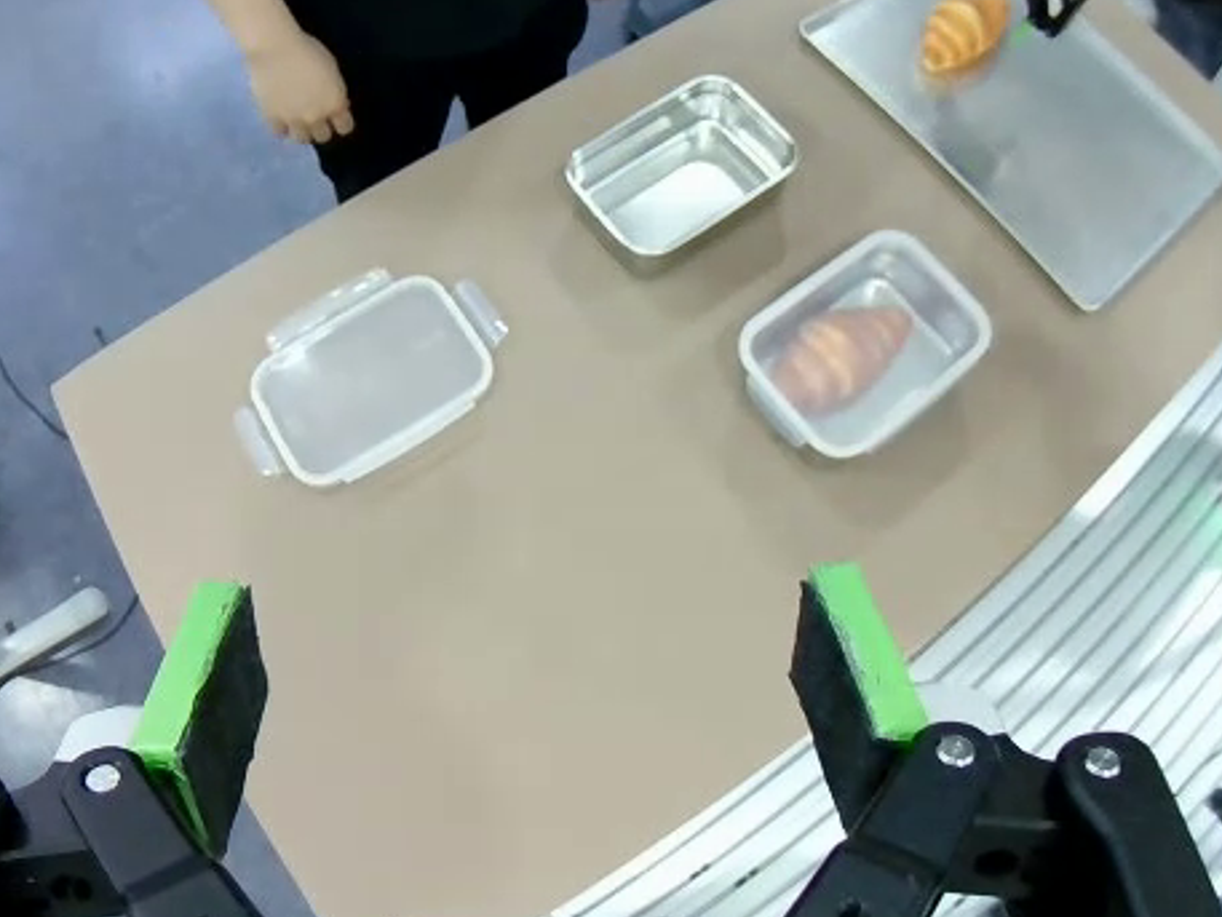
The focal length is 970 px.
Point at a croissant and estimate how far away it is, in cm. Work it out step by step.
Pixel: (840, 354)
Edges: (812, 322), (873, 382)
Span in the image = √((873 - 812)² + (382 - 322)²) = 86 px
Actual span ≈ 7.1 cm
Depth = focal length · actual span / span in the image = 970 · 7.1 / 86 = 80.1 cm
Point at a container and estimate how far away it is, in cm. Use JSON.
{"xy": [889, 268], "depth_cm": 77.8}
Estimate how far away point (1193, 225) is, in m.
0.814
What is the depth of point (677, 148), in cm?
87.4
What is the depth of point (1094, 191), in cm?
83.5
